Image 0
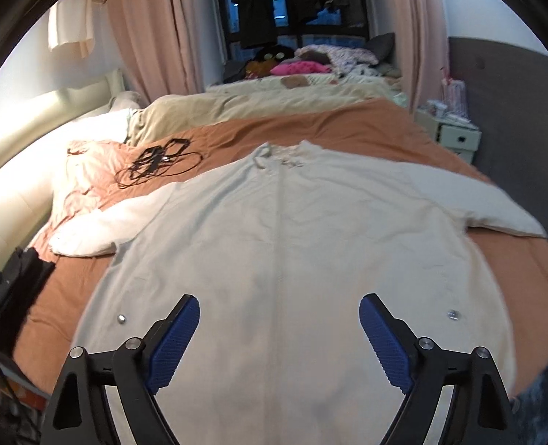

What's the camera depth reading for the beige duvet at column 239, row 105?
103.4 cm.
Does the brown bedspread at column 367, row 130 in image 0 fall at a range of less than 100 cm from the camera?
Yep.
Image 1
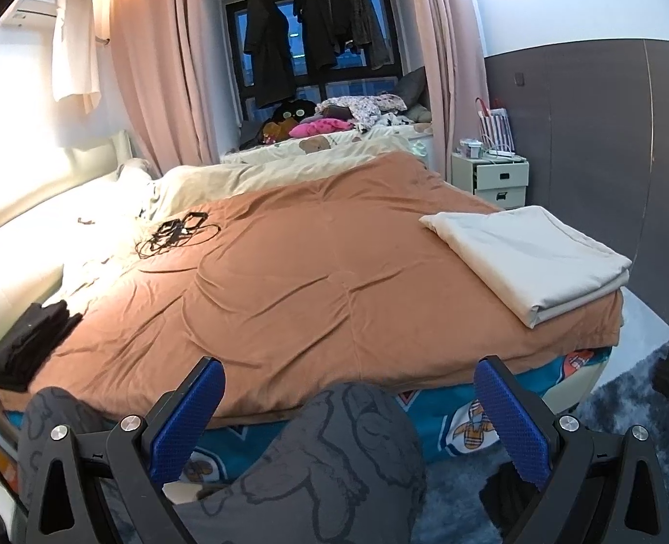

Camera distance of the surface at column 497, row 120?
158.4 cm.
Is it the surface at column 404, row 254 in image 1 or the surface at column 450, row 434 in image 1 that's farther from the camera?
The surface at column 404, row 254 in image 1.
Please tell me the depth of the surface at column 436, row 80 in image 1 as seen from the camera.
158.7 cm.
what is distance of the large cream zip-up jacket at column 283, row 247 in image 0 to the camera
35.3 cm.
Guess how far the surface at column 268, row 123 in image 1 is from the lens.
216.3 cm.
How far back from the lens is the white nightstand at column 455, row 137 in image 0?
106.3 cm.
